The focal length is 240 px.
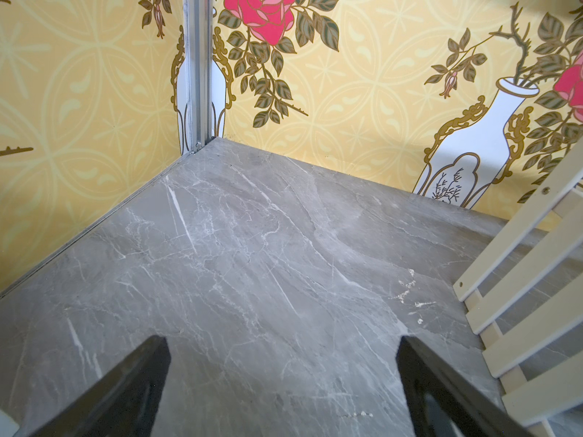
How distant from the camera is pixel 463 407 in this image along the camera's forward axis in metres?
0.065

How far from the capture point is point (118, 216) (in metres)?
0.291

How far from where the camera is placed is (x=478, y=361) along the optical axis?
247mm

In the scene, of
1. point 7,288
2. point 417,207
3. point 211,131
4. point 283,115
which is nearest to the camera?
point 7,288

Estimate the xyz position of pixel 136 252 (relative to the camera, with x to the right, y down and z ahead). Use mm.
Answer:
(-169, 35, 257)

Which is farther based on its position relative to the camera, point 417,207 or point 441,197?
point 441,197

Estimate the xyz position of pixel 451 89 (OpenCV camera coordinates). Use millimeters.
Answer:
(272, -208, 428)

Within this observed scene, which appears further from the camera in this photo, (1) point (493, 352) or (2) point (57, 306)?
(1) point (493, 352)

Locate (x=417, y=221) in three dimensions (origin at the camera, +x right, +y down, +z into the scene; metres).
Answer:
(0.209, 0.005, 0.420)

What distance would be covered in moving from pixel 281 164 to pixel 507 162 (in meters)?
0.426

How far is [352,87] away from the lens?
44.8 centimetres

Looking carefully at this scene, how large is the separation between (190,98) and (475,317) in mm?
544

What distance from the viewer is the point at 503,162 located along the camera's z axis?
1.574 ft

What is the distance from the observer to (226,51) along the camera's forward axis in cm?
44.5

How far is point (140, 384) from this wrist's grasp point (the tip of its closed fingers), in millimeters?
49

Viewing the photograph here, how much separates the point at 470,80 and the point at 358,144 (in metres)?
0.198

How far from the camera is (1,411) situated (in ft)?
0.481

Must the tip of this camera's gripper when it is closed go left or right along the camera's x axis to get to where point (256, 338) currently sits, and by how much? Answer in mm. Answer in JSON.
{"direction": "left", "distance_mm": 26}

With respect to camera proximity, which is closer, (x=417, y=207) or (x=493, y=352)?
(x=493, y=352)

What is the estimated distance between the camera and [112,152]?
321mm

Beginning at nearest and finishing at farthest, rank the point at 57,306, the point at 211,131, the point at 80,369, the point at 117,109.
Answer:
the point at 80,369 → the point at 57,306 → the point at 117,109 → the point at 211,131

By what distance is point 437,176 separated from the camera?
0.512 m

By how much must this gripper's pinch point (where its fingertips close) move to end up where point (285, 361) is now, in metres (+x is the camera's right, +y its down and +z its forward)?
(0.000, 0.064, 0.112)

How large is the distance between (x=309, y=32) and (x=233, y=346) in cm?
45.6

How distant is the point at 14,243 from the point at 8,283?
39 mm

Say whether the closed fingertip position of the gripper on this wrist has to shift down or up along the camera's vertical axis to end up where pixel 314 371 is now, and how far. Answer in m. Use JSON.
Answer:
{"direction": "down", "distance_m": 0.071}

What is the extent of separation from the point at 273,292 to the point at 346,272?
0.095 metres
